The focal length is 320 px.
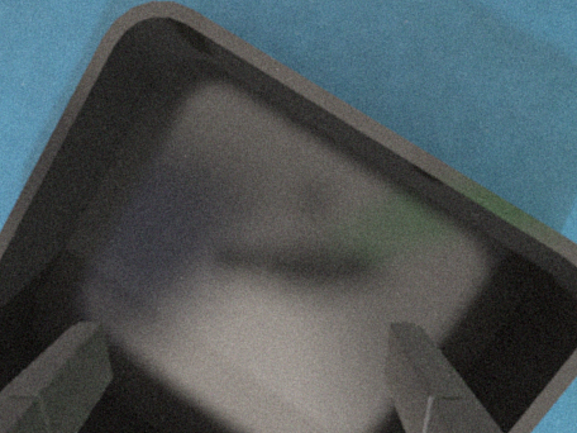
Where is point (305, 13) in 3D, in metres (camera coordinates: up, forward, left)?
(0.109, 0.171, -0.009)

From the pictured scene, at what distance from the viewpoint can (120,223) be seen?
18.2cm

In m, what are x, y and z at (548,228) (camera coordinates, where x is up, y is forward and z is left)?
(-0.005, 0.126, -0.101)

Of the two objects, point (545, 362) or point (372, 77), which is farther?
point (372, 77)

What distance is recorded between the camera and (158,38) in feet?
0.491

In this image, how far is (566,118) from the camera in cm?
16.4

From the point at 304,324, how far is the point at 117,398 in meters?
0.124

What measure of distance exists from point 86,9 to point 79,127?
8.9 centimetres

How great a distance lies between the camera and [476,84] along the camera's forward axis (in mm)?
166

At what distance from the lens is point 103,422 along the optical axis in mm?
171

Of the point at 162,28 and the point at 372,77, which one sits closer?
the point at 162,28

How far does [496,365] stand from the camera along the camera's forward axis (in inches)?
6.15

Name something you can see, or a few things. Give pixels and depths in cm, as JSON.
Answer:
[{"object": "tray", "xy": [262, 263], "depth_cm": 17.6}]

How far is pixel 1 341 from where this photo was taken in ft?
0.557

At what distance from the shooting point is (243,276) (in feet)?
0.582

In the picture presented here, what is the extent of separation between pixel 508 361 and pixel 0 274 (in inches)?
9.81

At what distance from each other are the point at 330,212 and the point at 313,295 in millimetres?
47
